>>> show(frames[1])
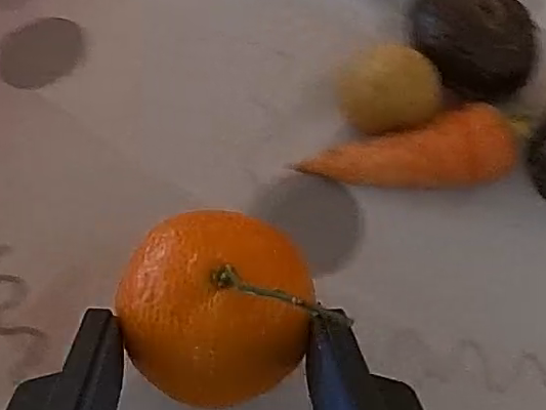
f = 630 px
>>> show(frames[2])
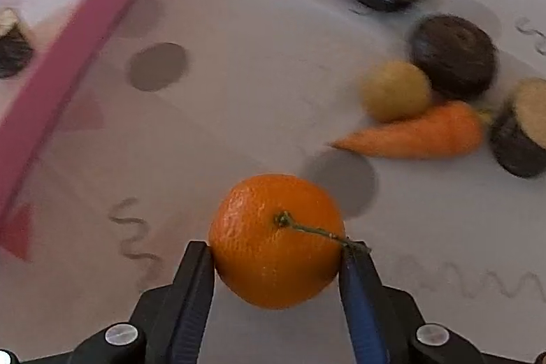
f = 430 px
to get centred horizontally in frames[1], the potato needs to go left.
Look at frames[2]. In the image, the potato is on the right.
